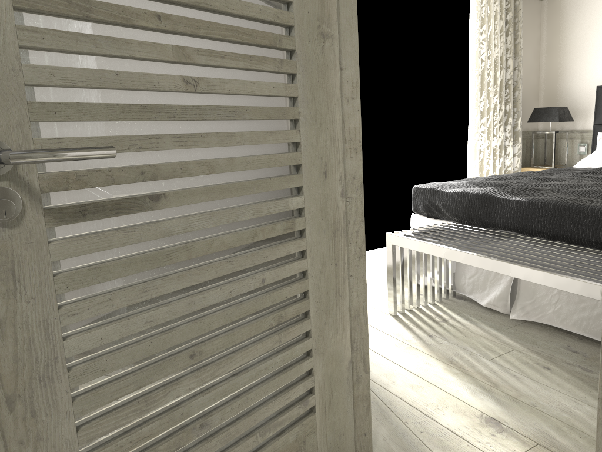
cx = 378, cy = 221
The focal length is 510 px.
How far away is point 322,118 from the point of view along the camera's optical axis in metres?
1.61

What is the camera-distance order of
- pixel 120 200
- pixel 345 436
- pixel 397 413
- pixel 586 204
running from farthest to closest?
pixel 586 204 → pixel 397 413 → pixel 345 436 → pixel 120 200

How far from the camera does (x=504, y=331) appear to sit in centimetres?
315

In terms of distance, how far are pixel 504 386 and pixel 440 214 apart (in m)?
1.64

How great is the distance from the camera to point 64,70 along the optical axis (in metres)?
0.97

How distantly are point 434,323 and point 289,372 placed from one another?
186 centimetres

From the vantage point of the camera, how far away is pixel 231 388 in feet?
4.53

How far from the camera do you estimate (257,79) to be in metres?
1.40

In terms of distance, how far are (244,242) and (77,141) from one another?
1.61 ft

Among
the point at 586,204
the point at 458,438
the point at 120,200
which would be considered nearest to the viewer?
the point at 120,200

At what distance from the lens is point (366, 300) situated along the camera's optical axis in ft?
6.12

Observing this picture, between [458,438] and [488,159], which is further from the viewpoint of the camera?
[488,159]

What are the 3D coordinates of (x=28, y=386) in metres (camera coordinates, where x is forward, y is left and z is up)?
(0.96, 0.65, -0.31)

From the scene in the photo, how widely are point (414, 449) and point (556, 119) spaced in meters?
4.62

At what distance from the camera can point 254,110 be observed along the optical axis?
4.50 ft

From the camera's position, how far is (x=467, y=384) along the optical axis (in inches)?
99.3

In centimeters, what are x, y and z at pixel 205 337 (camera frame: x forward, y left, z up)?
(132, 44, -30)

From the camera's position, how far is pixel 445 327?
324 centimetres

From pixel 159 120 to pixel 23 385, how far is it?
0.60m

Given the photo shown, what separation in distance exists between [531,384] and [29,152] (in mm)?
2304

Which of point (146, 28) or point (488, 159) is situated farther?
point (488, 159)

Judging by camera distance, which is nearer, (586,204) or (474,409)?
(474,409)

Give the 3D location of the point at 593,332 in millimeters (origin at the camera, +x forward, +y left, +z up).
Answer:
(2916, -1222, -627)
